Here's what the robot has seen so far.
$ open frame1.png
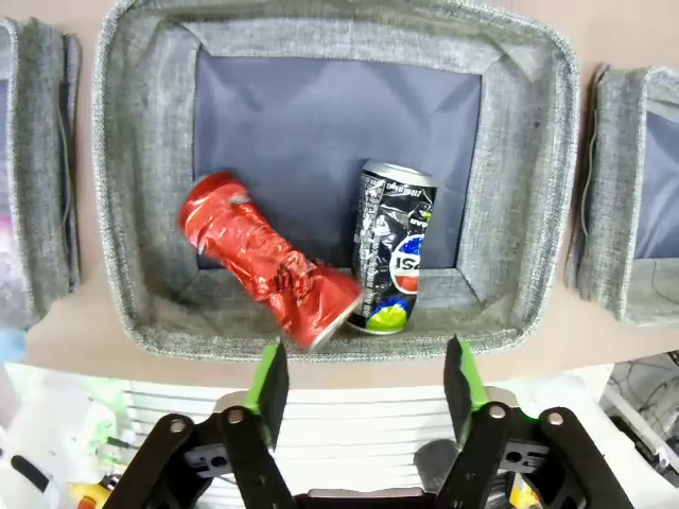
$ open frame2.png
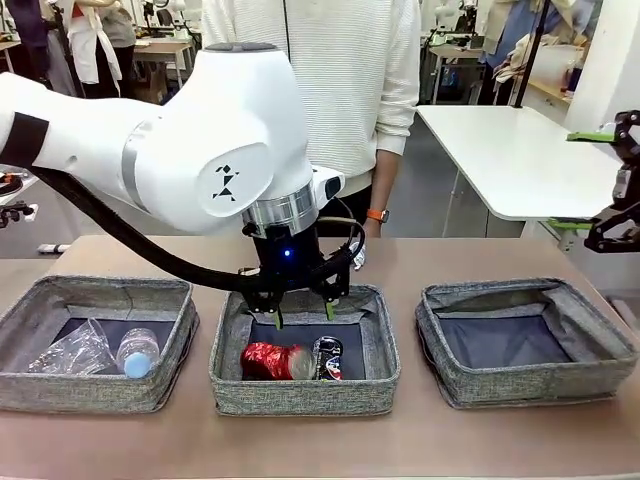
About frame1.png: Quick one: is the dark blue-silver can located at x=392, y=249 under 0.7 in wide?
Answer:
No
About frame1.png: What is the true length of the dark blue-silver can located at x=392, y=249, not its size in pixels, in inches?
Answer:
The true length of the dark blue-silver can located at x=392, y=249, not its pixel size, is 4.4 in.
